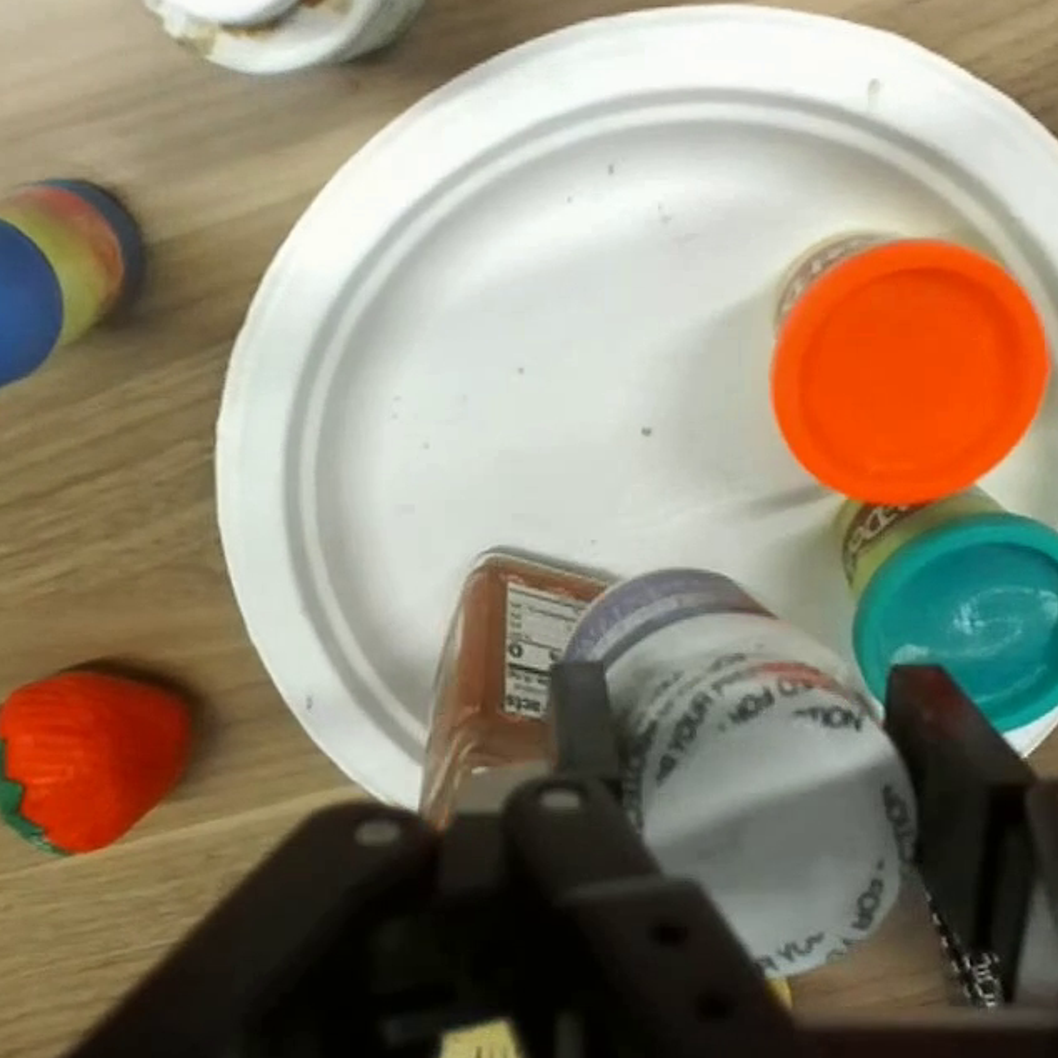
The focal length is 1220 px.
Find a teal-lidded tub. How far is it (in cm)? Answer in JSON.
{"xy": [978, 617], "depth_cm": 25.6}
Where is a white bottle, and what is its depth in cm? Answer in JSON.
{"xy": [775, 800], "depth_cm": 15.2}
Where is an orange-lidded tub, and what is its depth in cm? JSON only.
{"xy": [908, 370], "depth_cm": 23.3}
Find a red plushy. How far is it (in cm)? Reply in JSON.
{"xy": [89, 758], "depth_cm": 29.7}
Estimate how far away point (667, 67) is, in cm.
24.3
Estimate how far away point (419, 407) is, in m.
0.293
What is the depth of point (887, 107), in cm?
24.4
